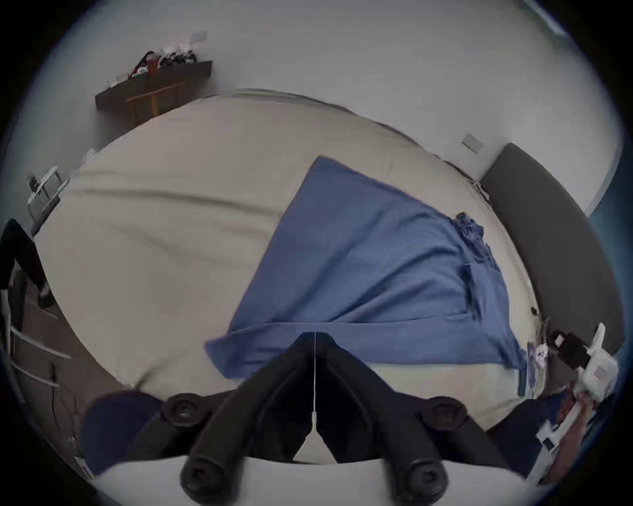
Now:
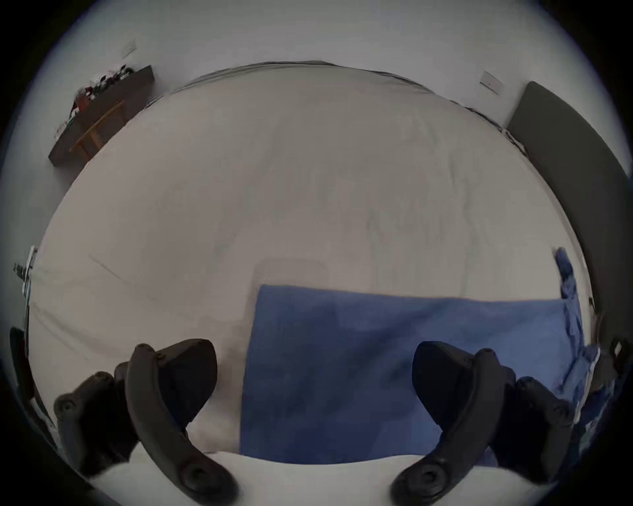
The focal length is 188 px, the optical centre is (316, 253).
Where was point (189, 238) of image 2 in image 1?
[262, 165]
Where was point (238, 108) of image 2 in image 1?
[283, 123]
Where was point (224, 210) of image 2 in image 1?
[278, 161]
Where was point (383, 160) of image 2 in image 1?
[350, 166]
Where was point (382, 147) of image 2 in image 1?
[352, 162]
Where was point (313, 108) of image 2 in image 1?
[324, 136]
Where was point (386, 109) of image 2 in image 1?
[367, 147]
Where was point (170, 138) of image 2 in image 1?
[241, 124]
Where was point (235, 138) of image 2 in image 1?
[283, 138]
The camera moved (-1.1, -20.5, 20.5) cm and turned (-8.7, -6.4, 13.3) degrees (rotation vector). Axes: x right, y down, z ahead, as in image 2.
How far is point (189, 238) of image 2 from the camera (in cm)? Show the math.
In image 1: (262, 165)
Lens distortion: too large to triangulate
Estimated depth ≈ 14.3 cm
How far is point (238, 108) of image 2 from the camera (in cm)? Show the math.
In image 1: (283, 123)
Lens distortion: too large to triangulate
Estimated depth ≈ 28.4 cm
